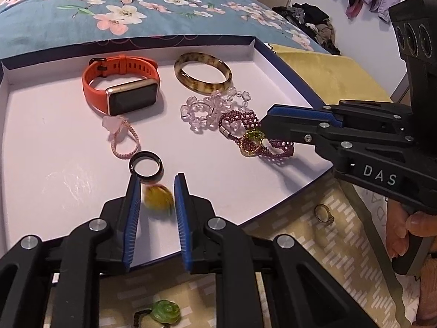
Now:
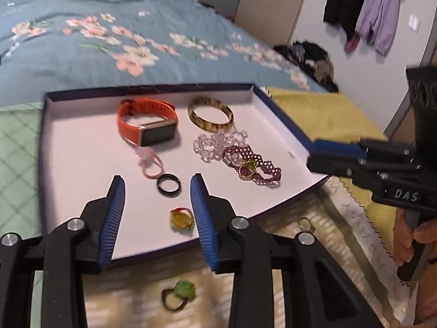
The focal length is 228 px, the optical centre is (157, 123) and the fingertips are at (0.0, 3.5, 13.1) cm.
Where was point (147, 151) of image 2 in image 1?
[118, 122]
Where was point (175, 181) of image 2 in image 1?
[155, 162]
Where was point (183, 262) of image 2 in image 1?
[165, 275]
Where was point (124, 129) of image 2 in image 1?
[90, 95]
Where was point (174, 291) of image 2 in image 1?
[151, 315]
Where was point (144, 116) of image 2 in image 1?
[118, 78]
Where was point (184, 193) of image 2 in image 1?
[166, 177]
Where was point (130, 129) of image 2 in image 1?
[96, 94]
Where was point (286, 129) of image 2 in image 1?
[295, 90]
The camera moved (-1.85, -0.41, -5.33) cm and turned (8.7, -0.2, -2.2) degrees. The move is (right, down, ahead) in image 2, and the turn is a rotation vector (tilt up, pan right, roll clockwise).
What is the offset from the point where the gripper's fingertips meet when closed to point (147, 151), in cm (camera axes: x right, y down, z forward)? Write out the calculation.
In image 1: (118, 122)
Lens distortion: small
Without the rotation = (118, 122) rotated by (-8.7, 0.2, 2.2) degrees = (118, 155)
Disparity in x = 118 − 147 = -29 px
Pixels from centre = 118 − 157 = -39 px
Depth = (focal length × move right − pixels from centre × move ahead) / disparity = (228 × (-1.85) − (-39) × (-5.33)) / (-29) = (-421.8 − 207.87) / (-29) = -629.67 / (-29) = 21.7 cm
Right of the camera = (x − centre x) × depth / focal length = (147 − 157) × 21.7 / 228 = -1.0 cm
Down from the camera = (y − centre y) × depth / focal length = (151 − 123) × 21.7 / 228 = 2.7 cm
Offset = (right, down, depth) − fingertips = (-1.0, 2.7, 21.7) − (0.0, 3.5, 13.1) = (-1.0, -0.8, 8.6) cm
Between the fingers? no
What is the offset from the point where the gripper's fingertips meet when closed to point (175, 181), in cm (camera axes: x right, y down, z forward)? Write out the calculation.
In image 1: (155, 162)
Lens distortion: small
Without the rotation = (155, 162) rotated by (-8.7, 0.2, 2.2) degrees = (153, 199)
Disparity in x = 153 − 175 = -22 px
Pixels from centre = 153 − 157 = -4 px
Depth = (focal length × move right − pixels from centre × move ahead) / disparity = (228 × (-1.85) − (-4) × (-5.33)) / (-22) = (-421.8 − 21.32) / (-22) = -443.12 / (-22) = 20.1 cm
Right of the camera ≈ 1.7 cm
Down from the camera ≈ 5.3 cm
Offset = (right, down, depth) − fingertips = (1.7, 5.3, 20.1) − (0.0, 3.5, 13.1) = (1.7, 1.8, 7.0) cm
Between the fingers? no
